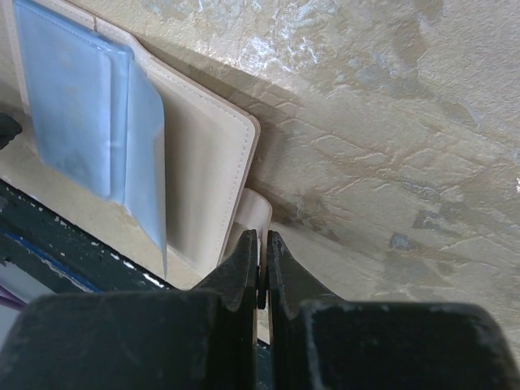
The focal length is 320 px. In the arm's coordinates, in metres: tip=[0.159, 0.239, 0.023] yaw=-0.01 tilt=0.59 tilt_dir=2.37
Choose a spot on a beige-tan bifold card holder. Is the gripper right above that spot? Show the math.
Beige-tan bifold card holder: pixel (143, 137)
Spot straight below the gripper: (276, 223)
Error right in the picture ≈ -0.062 m
Error up in the picture ≈ 0.041 m
Picture right, in the arm's axes = (cos(yaw), sin(yaw)) = (cos(-0.01), sin(-0.01)) = (1.000, -0.010)
Picture up, in the arm's axes = (-sin(yaw), cos(yaw)) = (0.010, 1.000)
Move = error right × picture right + error up × picture up = -0.062 × (1.000, -0.010) + 0.041 × (0.010, 1.000) = (-0.062, 0.042) m
New position = tip + move = (0.159, 0.239) + (-0.062, 0.042) = (0.097, 0.281) m
Distance to move = √((-0.062)² + 0.042²) = 0.075 m
Lined up (within 0.02 m)? 0.075 ≥ 0.02, so no
